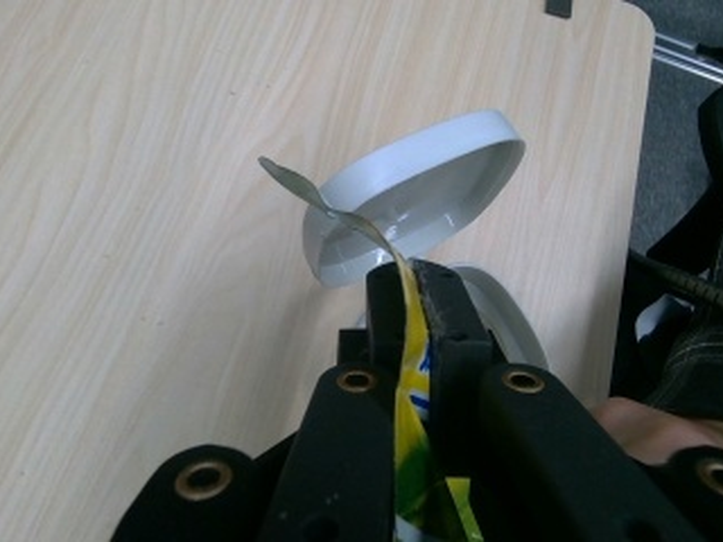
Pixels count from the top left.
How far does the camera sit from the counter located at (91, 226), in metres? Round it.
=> 0.30 metres
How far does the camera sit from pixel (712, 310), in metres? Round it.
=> 0.29 metres
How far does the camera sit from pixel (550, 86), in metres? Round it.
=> 0.37 metres
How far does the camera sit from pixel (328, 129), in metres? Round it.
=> 0.33 metres
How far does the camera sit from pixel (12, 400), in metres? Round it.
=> 0.27 metres
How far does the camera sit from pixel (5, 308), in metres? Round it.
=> 0.28 metres
